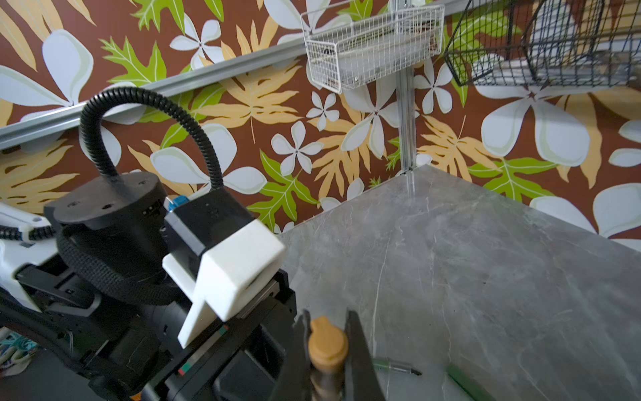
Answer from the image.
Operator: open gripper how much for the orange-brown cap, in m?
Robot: Around 0.012 meters
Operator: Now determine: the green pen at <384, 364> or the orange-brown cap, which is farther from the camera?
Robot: The green pen
